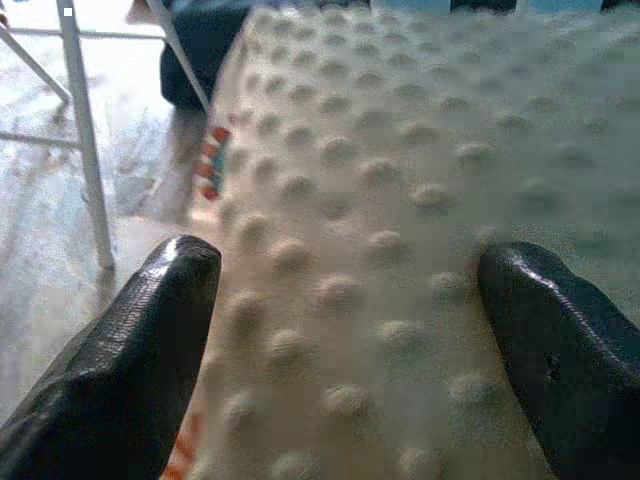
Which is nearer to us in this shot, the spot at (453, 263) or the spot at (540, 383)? the spot at (540, 383)
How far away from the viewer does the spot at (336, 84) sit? roughly 0.15 metres
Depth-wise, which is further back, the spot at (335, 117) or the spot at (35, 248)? the spot at (35, 248)
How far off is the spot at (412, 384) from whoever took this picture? roughly 0.09 metres
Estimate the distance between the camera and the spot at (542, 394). roughly 0.07 metres
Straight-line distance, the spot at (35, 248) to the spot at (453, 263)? roughly 0.77 metres
